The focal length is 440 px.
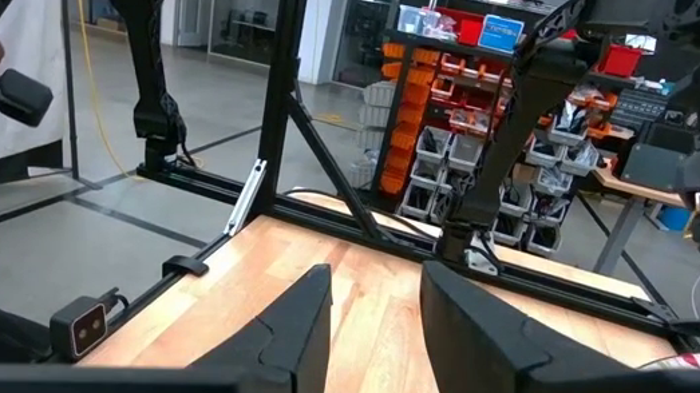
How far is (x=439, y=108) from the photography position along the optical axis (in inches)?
116.22

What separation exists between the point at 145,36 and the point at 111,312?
1.562 ft

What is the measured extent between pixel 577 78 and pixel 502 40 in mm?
2137

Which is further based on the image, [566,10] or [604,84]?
[604,84]

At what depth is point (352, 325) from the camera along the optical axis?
1.947 ft

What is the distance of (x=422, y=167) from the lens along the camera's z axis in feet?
9.378

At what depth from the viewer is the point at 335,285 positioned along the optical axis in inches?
26.76

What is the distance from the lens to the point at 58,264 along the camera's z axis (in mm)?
2126

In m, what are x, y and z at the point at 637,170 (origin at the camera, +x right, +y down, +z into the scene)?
(1.560, -0.141, 2.400)

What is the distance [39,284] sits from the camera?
1945 millimetres

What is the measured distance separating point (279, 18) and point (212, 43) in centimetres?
606.6

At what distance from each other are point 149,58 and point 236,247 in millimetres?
379

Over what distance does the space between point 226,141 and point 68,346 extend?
3952 millimetres

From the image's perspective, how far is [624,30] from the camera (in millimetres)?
419

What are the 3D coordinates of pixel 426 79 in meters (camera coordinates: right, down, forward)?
(0.525, -0.812, 3.027)

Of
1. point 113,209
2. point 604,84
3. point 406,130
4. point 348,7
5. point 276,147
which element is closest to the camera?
point 276,147

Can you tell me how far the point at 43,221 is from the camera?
2486 mm

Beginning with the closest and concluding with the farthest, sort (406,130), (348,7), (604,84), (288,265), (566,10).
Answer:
(566,10) < (288,265) < (604,84) < (406,130) < (348,7)

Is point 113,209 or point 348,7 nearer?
point 113,209

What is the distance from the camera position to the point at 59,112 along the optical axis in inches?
114.93

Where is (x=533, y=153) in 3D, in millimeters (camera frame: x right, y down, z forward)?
(1066, -252, 2562)

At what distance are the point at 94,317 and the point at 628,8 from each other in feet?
2.023

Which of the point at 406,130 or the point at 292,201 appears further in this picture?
the point at 406,130
